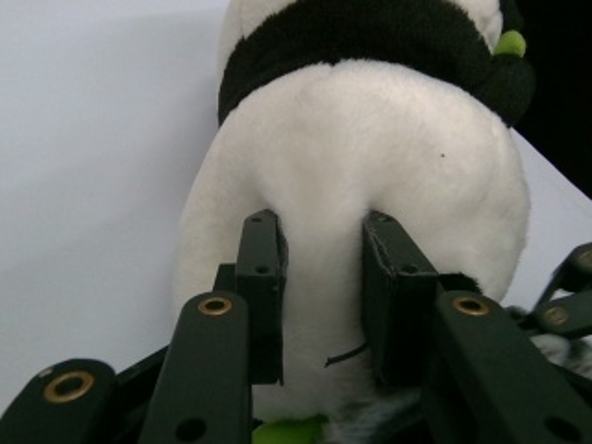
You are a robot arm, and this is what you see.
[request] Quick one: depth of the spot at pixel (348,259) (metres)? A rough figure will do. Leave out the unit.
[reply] 0.10
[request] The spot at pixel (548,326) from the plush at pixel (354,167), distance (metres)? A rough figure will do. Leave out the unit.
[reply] 0.08
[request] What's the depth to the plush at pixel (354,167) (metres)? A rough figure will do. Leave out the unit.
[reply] 0.10
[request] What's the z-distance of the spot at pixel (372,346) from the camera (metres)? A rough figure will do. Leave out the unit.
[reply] 0.09
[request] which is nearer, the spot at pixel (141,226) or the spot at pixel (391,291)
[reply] spot at pixel (391,291)
